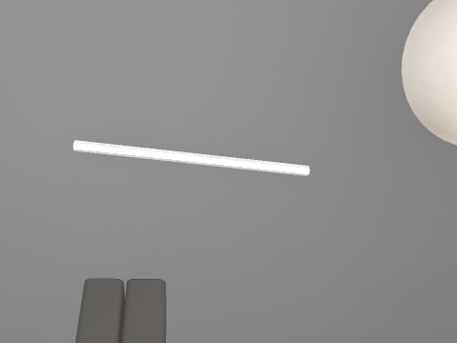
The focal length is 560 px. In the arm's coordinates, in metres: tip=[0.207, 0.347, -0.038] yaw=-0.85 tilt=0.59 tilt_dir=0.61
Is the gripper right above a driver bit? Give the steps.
Driver bit: pixel (190, 158)
Where the gripper would land: (128, 247)
Error right in the image ≈ 0.018 m
Error up in the image ≈ 0.027 m
Image right, in the arm's axes = (cos(yaw), sin(yaw)) = (cos(-0.85), sin(-0.85)) = (0.660, -0.751)
Image up, in the arm's axes = (-sin(yaw), cos(yaw)) = (0.751, 0.660)
Move = error right × image right + error up × image up = 0.018 × (0.660, -0.751) + 0.027 × (0.751, 0.660) = (0.032, 0.004) m
Goal = tip + move = (0.207, 0.347) + (0.032, 0.004) = (0.239, 0.351) m
Length of the move = √(0.032² + 0.004²) = 0.032 m
Lined up (within 0.02 m)? 0.032 ≥ 0.02, so no
